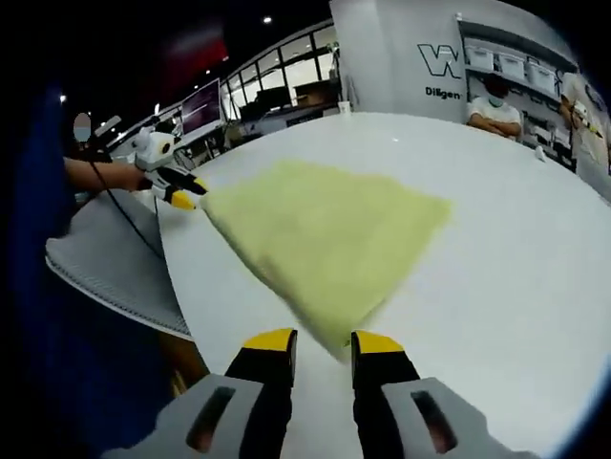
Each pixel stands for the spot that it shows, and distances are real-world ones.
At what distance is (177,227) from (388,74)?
282.0 cm

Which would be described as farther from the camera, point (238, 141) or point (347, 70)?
point (238, 141)

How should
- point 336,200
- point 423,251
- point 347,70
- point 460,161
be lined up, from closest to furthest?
point 423,251, point 336,200, point 460,161, point 347,70

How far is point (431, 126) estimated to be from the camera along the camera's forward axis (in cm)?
62.7

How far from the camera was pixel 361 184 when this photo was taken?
0.298 metres

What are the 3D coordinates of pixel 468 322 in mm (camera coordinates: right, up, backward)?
(118, -65, -115)

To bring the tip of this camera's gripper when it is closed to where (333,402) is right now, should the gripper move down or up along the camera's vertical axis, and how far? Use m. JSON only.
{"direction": "down", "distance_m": 0.047}

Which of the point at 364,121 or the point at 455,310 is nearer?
the point at 455,310

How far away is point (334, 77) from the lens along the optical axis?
208.5 cm

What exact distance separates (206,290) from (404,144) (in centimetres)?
51.5

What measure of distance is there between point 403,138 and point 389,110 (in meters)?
2.307

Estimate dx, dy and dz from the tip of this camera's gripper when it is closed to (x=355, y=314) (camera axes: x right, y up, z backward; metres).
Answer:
(0.018, -0.001, -0.016)

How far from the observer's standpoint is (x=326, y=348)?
127 millimetres

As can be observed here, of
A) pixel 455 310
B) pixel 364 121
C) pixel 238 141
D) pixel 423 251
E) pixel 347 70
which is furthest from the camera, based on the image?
pixel 238 141

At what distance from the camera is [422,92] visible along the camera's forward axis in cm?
181.3

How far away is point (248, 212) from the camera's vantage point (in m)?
0.288

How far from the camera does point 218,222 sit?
0.287 meters

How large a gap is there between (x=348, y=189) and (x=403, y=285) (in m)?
0.176

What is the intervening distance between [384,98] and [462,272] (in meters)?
2.790

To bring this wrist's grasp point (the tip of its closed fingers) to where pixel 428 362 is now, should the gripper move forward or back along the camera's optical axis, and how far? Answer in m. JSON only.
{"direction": "back", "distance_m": 0.024}

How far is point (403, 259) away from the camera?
174 mm

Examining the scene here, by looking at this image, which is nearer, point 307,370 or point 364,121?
point 307,370

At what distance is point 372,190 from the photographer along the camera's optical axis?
27.7cm

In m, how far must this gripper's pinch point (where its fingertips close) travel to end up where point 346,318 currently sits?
0.018

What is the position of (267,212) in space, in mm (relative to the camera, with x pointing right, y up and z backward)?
(-69, 37, -278)

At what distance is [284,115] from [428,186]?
2367mm

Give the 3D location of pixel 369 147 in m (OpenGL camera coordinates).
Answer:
(0.127, 0.219, -0.440)
